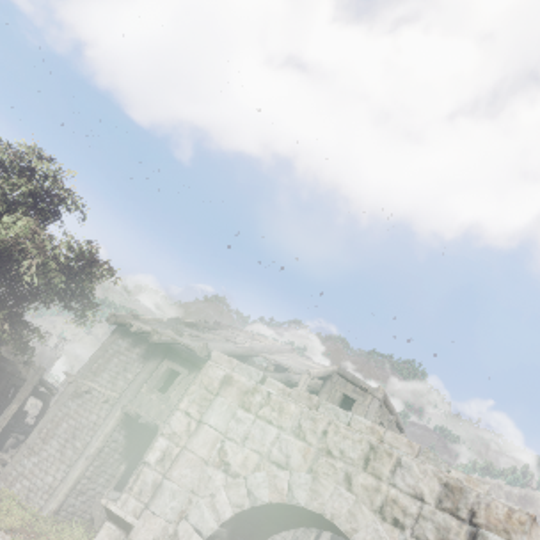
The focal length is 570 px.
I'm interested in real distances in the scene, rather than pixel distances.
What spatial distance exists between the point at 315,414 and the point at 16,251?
17708 millimetres

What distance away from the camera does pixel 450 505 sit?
979cm

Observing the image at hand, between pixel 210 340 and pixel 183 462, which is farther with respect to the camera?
pixel 210 340

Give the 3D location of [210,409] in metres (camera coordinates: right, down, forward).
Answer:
(-1.21, 2.94, 11.75)

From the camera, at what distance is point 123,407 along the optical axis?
823 inches

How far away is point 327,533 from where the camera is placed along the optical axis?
20.8m

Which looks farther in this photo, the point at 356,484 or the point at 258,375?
the point at 258,375

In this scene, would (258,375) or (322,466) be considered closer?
(322,466)

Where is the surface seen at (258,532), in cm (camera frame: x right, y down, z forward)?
(-22, 568, 1208)

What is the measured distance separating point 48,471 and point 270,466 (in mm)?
12677

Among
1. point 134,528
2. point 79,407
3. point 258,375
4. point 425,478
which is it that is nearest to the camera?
point 425,478

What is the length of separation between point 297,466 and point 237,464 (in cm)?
123

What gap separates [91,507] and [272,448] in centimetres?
1267

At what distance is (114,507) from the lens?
11.1m

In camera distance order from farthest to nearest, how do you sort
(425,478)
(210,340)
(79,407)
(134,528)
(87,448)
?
(210,340), (79,407), (87,448), (134,528), (425,478)

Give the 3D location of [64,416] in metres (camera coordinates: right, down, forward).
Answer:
(-7.72, 5.66, 21.68)

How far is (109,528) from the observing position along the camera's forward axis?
440 inches

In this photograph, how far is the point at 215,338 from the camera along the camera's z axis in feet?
79.6

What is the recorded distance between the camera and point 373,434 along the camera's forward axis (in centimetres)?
1085

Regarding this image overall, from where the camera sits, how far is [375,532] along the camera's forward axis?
9761mm

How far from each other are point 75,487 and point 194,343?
21.1ft

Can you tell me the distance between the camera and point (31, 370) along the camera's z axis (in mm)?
26027

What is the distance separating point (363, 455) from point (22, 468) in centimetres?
1529
